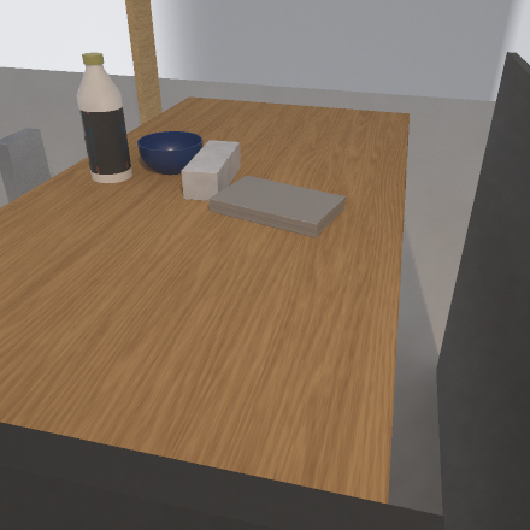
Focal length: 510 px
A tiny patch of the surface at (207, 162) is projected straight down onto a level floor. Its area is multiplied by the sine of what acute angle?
90°

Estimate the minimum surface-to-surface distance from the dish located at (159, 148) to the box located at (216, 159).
0.007 m

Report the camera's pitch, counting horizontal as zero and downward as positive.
32°

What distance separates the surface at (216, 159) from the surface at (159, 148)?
0.174 m

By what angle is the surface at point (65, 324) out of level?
0°

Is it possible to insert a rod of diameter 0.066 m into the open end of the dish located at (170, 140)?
yes

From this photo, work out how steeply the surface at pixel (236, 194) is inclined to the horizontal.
0°

